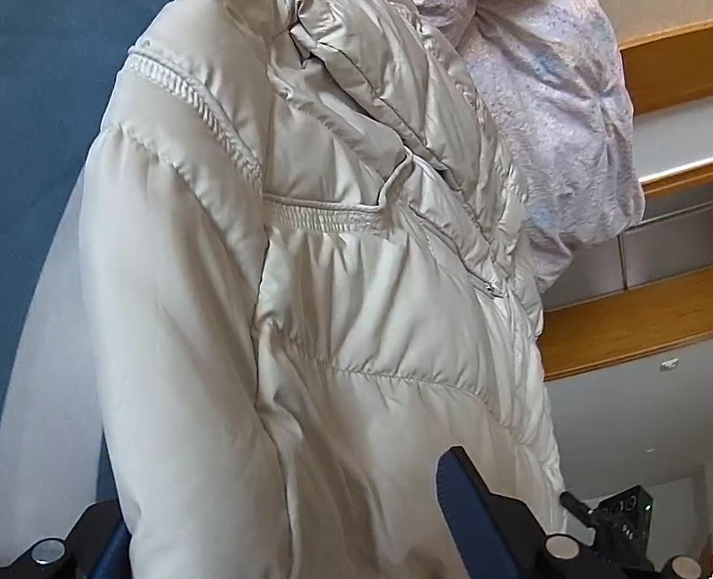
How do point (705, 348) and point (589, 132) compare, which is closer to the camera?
Point (589, 132).
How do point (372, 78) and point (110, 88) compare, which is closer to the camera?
Point (110, 88).
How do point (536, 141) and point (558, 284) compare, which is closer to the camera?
Point (536, 141).
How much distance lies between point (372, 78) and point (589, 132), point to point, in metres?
About 0.563 m.
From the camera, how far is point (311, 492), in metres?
About 0.095 m.
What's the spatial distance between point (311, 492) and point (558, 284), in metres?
About 1.872 m.
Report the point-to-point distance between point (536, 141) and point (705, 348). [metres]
About 1.651 m.
